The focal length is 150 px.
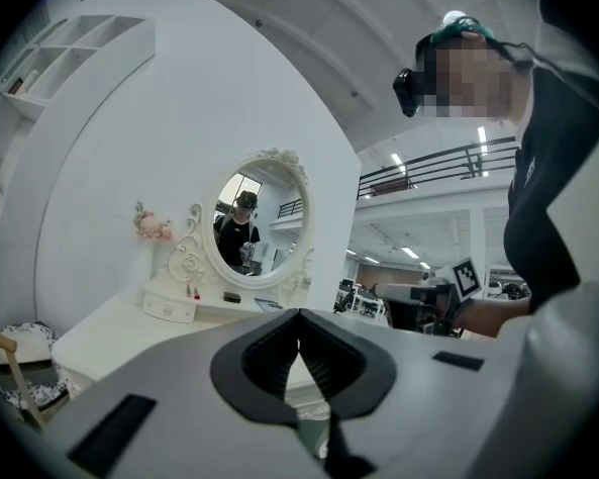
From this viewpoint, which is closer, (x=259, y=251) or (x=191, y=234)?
(x=191, y=234)

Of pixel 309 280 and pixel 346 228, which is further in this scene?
pixel 346 228

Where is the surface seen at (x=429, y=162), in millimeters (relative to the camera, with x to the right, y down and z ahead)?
(2866, -1677, 2523)

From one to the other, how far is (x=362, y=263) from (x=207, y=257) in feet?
18.209

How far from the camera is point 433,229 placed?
287.6 centimetres

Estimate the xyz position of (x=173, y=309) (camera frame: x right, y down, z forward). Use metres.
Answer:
(-0.397, 0.225, 0.377)

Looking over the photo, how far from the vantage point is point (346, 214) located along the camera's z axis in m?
1.065

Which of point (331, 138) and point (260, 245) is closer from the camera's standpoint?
point (260, 245)

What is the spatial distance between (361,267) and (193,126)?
5.919m

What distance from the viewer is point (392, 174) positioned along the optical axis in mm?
3066

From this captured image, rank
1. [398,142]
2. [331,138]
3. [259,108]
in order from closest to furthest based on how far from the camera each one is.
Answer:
[259,108] → [331,138] → [398,142]

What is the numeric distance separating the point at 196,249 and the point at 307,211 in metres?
0.572

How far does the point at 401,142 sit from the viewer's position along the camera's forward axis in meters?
3.697

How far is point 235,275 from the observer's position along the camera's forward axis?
1.996 feet

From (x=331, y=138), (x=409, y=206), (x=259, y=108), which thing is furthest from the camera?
(x=409, y=206)

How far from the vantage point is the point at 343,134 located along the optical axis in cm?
110.1

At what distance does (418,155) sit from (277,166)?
5.403 m

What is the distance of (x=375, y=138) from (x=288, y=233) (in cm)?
453.2

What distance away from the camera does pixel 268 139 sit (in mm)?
709

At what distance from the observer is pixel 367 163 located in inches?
195.45

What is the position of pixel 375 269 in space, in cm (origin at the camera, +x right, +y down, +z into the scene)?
(284.3, 113.1, 535.8)

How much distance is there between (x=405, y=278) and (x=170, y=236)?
6.226 m

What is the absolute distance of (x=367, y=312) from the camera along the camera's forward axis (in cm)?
564.8
